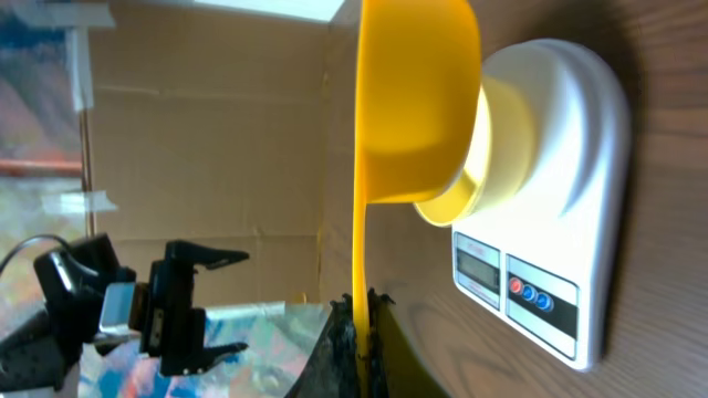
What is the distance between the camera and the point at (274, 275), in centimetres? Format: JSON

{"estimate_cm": 104.6}

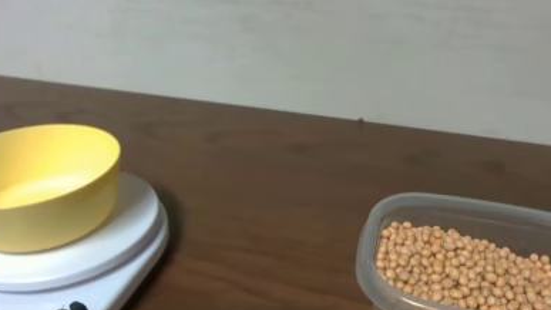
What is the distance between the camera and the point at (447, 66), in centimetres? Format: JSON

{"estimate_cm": 55.8}

